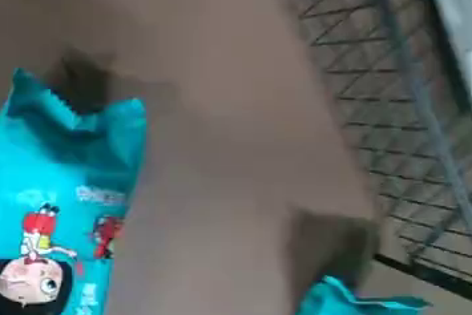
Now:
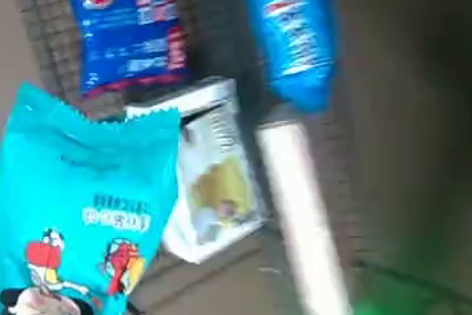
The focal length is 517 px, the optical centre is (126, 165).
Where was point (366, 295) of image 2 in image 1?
out of view
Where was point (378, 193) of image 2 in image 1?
out of view
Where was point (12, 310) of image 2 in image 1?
moved
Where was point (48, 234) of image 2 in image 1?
moved
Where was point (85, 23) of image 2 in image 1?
out of view
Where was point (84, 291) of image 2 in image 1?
moved
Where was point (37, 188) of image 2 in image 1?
moved
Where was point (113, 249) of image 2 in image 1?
moved
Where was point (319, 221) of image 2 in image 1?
out of view
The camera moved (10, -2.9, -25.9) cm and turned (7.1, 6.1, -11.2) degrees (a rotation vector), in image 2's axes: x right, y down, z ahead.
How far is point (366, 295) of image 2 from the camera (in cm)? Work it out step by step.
Match in image 1: out of view, so can't triangulate
Estimated depth ≈ 67.5 cm
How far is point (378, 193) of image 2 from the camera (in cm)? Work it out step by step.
Match in image 1: out of view, so can't triangulate
Estimated depth ≈ 66.0 cm
